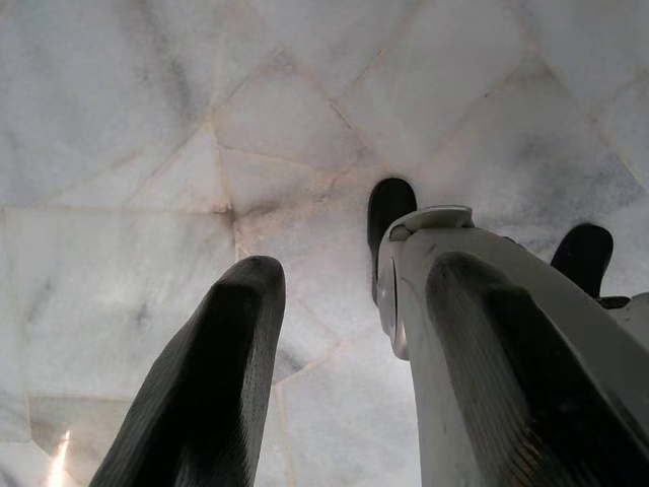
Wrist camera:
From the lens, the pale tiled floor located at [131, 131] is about 627 millimetres away.
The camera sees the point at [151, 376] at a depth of 66 millimetres.
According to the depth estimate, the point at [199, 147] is 624 millimetres from the camera.
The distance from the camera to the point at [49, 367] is 706 millimetres.
